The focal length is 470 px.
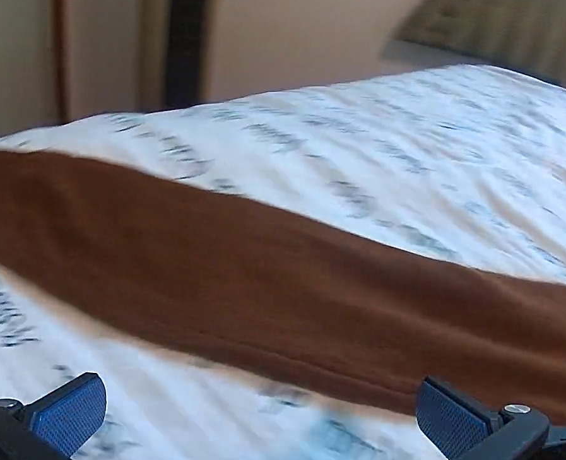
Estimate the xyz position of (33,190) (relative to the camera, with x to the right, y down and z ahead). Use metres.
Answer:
(-0.137, -0.024, 0.233)

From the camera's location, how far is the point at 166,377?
0.174 metres

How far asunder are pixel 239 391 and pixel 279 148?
0.573 ft

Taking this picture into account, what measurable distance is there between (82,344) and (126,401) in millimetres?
32

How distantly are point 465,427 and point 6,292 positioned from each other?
0.190 metres

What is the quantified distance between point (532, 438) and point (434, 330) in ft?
0.440

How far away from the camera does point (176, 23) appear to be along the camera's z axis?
69.4 centimetres

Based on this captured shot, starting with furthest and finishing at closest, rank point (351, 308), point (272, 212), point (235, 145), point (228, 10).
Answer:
point (228, 10) → point (235, 145) → point (272, 212) → point (351, 308)

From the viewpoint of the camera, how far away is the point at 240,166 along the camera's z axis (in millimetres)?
283

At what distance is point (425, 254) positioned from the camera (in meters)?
0.262

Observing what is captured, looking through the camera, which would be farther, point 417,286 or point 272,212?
point 272,212

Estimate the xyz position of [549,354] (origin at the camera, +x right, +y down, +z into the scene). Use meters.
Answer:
(0.141, 0.062, 0.213)

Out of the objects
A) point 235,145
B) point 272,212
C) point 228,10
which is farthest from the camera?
point 228,10

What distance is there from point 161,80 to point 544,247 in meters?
0.647

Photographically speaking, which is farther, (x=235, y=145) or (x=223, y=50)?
(x=223, y=50)

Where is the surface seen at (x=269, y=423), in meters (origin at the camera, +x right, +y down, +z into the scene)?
(-0.005, 0.072, 0.167)

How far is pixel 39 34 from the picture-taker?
78.8cm

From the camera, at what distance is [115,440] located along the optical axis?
0.149 meters

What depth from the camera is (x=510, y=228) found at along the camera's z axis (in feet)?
0.980

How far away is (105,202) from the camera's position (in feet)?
0.763

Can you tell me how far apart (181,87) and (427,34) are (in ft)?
1.734

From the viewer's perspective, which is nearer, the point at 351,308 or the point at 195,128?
the point at 351,308

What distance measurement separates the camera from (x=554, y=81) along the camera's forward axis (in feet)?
3.169
